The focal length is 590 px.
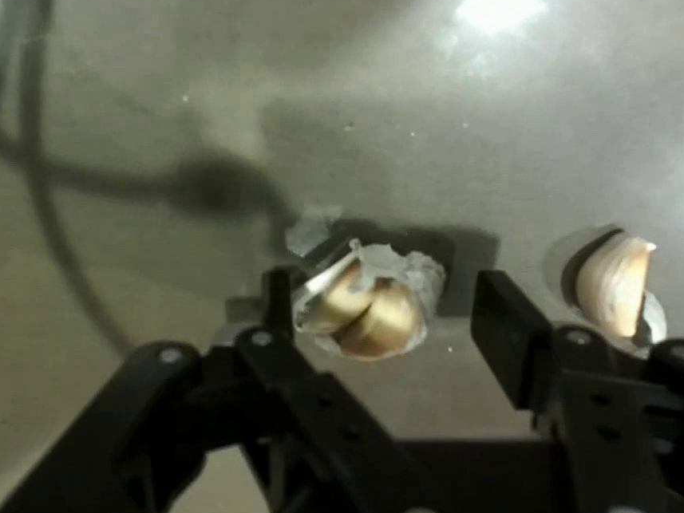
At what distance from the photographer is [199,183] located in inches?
6.44

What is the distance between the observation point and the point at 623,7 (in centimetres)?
15.9

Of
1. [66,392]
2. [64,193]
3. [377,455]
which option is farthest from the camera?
[66,392]

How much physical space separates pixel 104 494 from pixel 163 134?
0.104 meters

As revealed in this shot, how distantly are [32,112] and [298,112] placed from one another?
7.2 centimetres

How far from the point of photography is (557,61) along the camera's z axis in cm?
16.2

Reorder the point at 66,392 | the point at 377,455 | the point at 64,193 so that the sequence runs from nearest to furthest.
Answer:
the point at 377,455 < the point at 64,193 < the point at 66,392

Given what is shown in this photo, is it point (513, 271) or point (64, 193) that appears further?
point (513, 271)

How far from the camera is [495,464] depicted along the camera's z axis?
0.094 m

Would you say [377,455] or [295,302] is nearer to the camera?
[377,455]

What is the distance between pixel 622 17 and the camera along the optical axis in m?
0.160

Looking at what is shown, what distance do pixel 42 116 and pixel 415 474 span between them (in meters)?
0.133

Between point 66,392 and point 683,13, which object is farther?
point 66,392

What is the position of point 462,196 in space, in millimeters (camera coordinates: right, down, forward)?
(35, -18, 175)

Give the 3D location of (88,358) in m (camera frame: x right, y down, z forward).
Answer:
(-0.082, 0.033, 0.183)

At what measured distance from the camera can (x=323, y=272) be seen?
0.569 feet

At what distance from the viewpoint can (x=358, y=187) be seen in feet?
0.558

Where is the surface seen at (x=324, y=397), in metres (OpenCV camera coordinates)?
(-0.003, 0.023, 0.097)

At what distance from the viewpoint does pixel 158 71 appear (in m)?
0.150

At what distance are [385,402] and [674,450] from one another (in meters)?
0.095

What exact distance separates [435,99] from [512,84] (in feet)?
0.068

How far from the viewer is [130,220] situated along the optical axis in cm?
16.5
